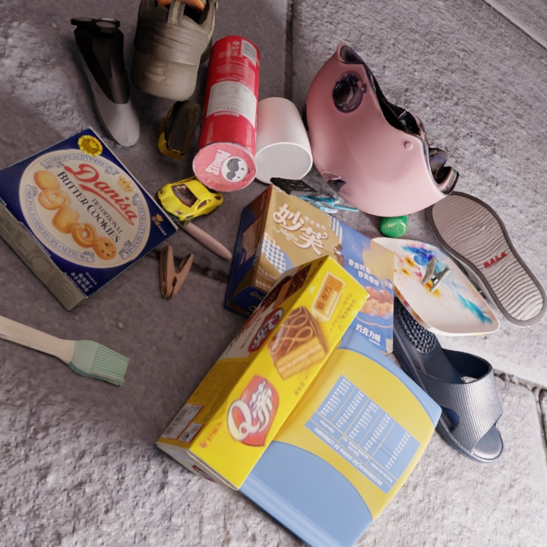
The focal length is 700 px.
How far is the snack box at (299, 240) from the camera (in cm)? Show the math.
Edge pixels: (234, 244), (393, 286)
True span parallel to the image plane ≈ 20.3 cm
Span in the image = √((393 - 234)² + (286 - 244)²) = 164 px
Distance = focal length · true span / span in the image = 700 · 20.3 / 164 = 86.6 cm
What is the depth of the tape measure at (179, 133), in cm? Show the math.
Edge pixels: (188, 100), (172, 158)
True span parallel to the image plane ≈ 7.1 cm
Span in the image = √((188 - 172)² + (158 - 100)²) = 60 px
Distance = focal length · true span / span in the image = 700 · 7.1 / 60 = 82.8 cm
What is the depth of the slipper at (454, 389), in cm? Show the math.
Edge pixels: (397, 298), (490, 461)
True span parallel to the image plane ≈ 25.4 cm
Span in the image = √((490 - 397)² + (461 - 298)²) = 188 px
Distance = focal length · true span / span in the image = 700 · 25.4 / 188 = 94.6 cm
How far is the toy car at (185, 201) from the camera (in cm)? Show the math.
Edge pixels: (170, 215), (220, 192)
True span parallel to the image plane ≈ 6.3 cm
Span in the image = √((220 - 170)² + (215 - 192)²) = 55 px
Distance = focal length · true span / span in the image = 700 · 6.3 / 55 = 80.2 cm
